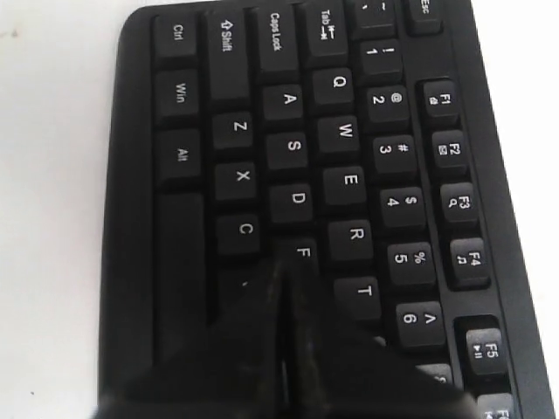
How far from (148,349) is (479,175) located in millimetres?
127

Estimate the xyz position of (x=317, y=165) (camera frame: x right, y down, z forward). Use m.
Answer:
(0.014, -0.009, 0.154)

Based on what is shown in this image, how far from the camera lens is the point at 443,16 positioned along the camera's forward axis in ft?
0.54

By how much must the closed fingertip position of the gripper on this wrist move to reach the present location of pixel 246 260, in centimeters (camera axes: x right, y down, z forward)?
(-1.2, -1.0, 2.6)

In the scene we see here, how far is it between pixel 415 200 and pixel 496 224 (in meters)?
0.03

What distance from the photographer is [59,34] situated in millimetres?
186

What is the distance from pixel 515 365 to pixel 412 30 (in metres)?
0.12

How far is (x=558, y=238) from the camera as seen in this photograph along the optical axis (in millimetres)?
158

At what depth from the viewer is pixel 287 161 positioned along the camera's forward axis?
15.3 cm

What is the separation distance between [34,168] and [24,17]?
6.9cm

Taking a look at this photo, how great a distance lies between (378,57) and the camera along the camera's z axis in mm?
160

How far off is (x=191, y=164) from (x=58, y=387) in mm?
93

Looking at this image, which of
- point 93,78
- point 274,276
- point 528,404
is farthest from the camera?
point 93,78

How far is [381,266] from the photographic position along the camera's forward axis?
14.5cm

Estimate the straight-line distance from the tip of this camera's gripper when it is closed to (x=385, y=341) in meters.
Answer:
0.04

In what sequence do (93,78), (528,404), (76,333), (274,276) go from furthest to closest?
(93,78), (76,333), (528,404), (274,276)

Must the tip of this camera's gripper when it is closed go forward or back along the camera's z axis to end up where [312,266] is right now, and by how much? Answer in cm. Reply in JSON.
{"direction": "forward", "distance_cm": 2.4}

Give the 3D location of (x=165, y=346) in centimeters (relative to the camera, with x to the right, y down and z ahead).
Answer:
(-3.7, 5.1, 14.2)

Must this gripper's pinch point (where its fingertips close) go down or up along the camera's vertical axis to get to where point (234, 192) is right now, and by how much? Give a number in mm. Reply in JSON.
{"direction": "up", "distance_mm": 33}

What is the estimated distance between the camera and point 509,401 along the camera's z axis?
133 mm

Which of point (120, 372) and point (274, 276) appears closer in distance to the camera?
point (274, 276)

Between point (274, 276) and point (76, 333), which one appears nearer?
point (274, 276)

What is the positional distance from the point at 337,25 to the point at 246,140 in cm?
5.6

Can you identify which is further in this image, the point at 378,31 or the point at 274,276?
the point at 378,31

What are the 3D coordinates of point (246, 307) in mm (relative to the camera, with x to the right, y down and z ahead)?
(-6, 23, 87)

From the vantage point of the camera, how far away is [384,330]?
140 mm

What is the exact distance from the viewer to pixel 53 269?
6.46 inches
